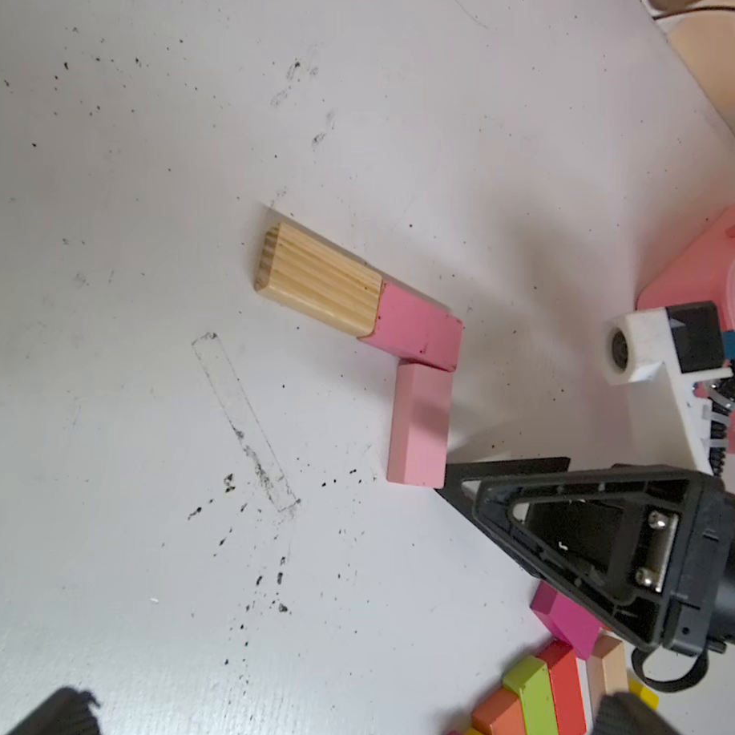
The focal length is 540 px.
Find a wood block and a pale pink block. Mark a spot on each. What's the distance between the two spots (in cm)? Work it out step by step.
Wood block: at (311, 276), depth: about 24.5 cm
Pale pink block: at (423, 386), depth: about 28.4 cm
Offset in the image plane: about 7.3 cm
Depth offset = 28.4 - 24.5 = 3.9 cm
Total distance = sqrt(offset in the image plane^2 + depth offset^2) = sqrt(7.3^2 + 3.9^2) = 8.3 cm
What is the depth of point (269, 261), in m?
0.237
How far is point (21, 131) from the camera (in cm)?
19.3
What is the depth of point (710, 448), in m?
0.275
